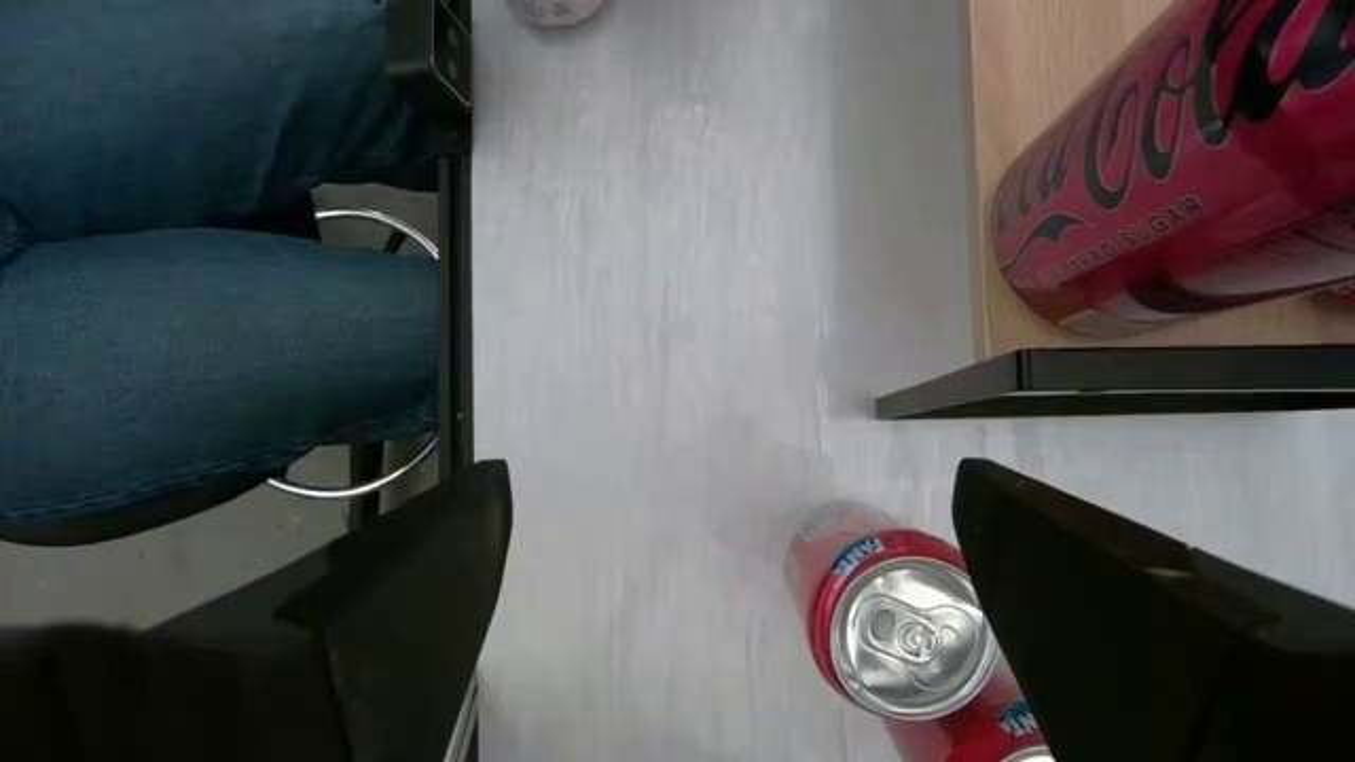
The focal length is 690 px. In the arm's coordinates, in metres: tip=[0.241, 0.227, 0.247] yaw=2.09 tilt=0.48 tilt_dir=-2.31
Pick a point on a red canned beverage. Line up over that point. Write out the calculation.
Red canned beverage: pixel (985, 731)
Spot straight below the gripper: (770, 465)
Offset right in the image ~ 0.072 m
Offset up in the image ~ -0.085 m
Image right, in the arm's axes = (cos(yaw), sin(yaw)) = (cos(2.09), sin(2.09)) = (-0.496, 0.868)
Image up, in the arm's axes = (-sin(yaw), cos(yaw)) = (-0.868, -0.496)
Move = offset right * image right + offset up * image up = 0.072 * (-0.496, 0.868) + (-0.085) * (-0.868, -0.496) = (0.038, 0.105) m
New position = tip + move = (0.241, 0.227) + (0.038, 0.105) = (0.279, 0.332) m
Distance to move = sqrt(0.038**2 + 0.105**2) = 0.112 m
Already lined up (within 0.02 m)? 0.112 >= 0.02, so no
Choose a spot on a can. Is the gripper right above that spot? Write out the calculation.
Can: pixel (1173, 202)
Spot straight below the gripper: (770, 465)
Offset right in the image ~ 0.081 m
Offset up in the image ~ 0.055 m
Image right, in the arm's axes = (cos(yaw), sin(yaw)) = (cos(2.09), sin(2.09)) = (-0.496, 0.868)
Image up, in the arm's axes = (-sin(yaw), cos(yaw)) = (-0.868, -0.496)
Move = offset right * image right + offset up * image up = 0.081 * (-0.496, 0.868) + 0.055 * (-0.868, -0.496) = (-0.088, 0.043) m
New position = tip + move = (0.241, 0.227) + (-0.088, 0.043) = (0.153, 0.270) m
Distance to move = sqrt((-0.088)**2 + 0.043**2) = 0.098 m
Lined up (within 0.02 m)? 0.098 >= 0.02, so no
